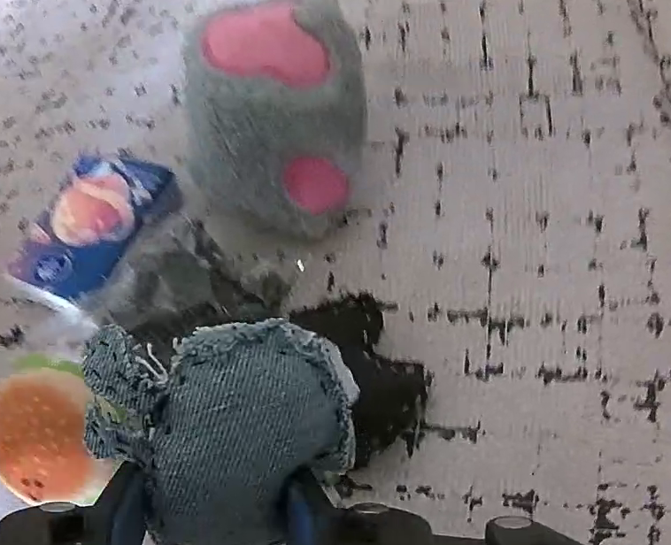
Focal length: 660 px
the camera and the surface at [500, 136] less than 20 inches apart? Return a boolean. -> true
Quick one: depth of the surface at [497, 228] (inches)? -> 9.6 inches
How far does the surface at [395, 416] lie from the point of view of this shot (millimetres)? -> 198 millimetres
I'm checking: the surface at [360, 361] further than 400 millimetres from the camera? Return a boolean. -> false
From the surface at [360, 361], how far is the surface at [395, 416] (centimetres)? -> 2.0 centimetres
